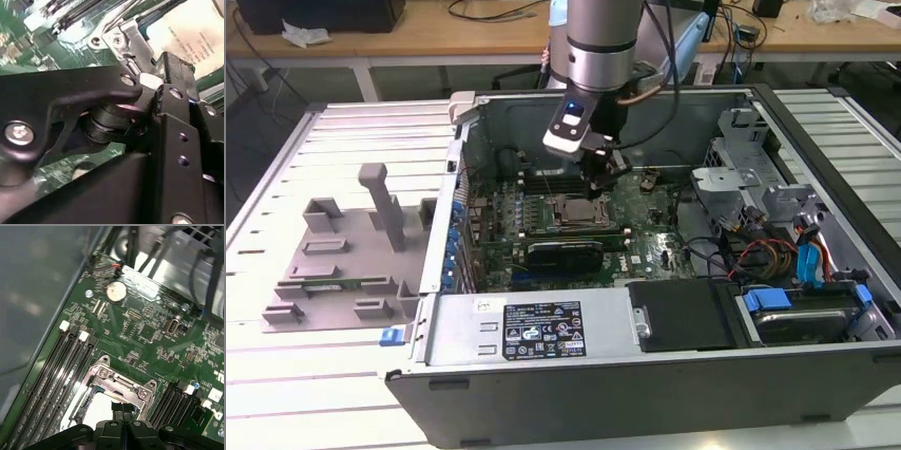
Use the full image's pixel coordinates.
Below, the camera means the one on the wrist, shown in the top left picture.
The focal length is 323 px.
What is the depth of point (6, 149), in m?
0.066
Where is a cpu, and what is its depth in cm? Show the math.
Position in the image: (203, 36)
Edges: (173, 8), (214, 72)
Apparent size = sqrt((214 - 173)^2 + (72 - 8)^2) = 76 px
Physical size ≈ 4.5 cm
Depth = focal length * physical size / apparent size = 323 * 4.5 / 76 = 19.1 cm
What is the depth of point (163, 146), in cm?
8.6
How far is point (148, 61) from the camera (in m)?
0.187
